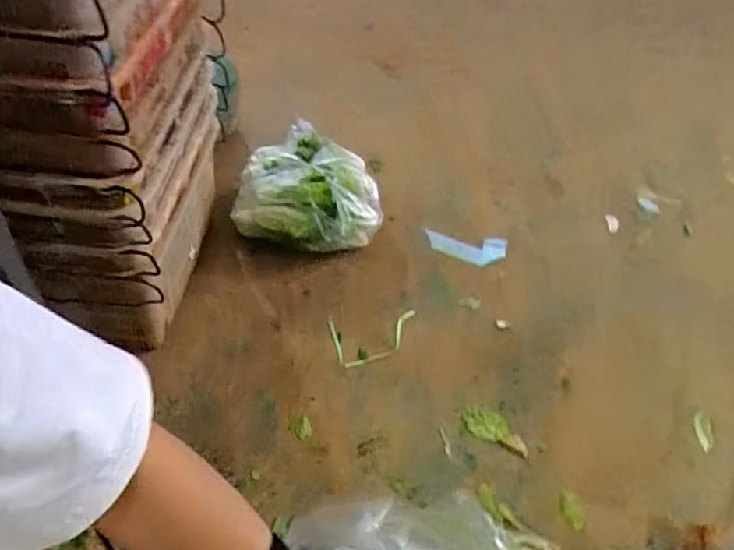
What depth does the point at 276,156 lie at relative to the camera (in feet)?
5.300

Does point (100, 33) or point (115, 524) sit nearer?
point (115, 524)

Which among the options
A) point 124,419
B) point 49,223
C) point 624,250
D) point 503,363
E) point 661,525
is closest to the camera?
point 124,419

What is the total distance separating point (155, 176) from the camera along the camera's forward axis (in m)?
1.167

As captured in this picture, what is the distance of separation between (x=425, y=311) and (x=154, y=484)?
1358 mm

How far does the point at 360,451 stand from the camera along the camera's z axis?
4.435ft

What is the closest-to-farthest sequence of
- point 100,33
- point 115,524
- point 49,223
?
point 115,524 → point 100,33 → point 49,223

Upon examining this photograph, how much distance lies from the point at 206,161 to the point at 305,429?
2.441ft

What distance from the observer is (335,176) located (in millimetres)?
1656

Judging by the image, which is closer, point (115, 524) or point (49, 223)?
point (115, 524)

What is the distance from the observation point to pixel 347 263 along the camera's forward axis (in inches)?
66.45

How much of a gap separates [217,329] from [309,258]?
1.115ft

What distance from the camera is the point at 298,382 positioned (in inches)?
57.21

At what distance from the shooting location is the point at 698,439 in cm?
147.2

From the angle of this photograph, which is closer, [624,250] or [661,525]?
[661,525]

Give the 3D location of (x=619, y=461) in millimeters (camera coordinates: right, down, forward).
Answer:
(603, 451, 1449)

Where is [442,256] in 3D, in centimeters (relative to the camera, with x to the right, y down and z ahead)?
(22.1, -5.5, 174.3)

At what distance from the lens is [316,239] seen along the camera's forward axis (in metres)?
1.571

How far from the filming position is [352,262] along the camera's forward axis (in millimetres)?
1687

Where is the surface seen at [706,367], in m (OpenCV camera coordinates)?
(0.924, 0.253, 1.671)

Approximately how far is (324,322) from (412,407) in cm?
32.1

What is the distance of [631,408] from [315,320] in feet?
2.767

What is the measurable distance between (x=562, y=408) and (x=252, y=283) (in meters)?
0.892
